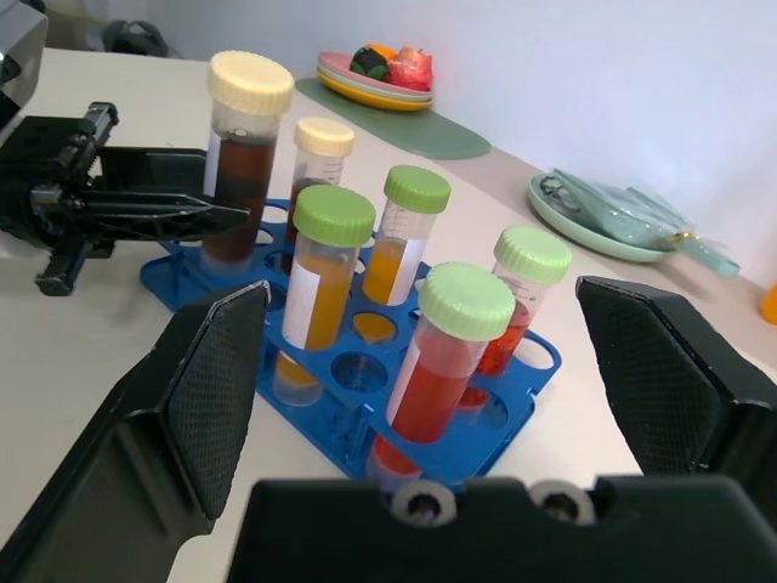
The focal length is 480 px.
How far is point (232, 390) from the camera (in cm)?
8.1
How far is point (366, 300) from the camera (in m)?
0.276
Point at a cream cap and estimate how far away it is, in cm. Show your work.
Position in the image: (247, 81)
Opposite edges: (209, 76), (291, 90)
Apparent size = sqrt((291 - 209)^2 + (90 - 76)^2) = 83 px
Physical size ≈ 3.7 cm
Depth = focal length * physical size / apparent size = 480 * 3.7 / 83 = 21.4 cm
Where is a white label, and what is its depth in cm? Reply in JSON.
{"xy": [304, 282], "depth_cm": 21.6}
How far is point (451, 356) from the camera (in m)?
0.182
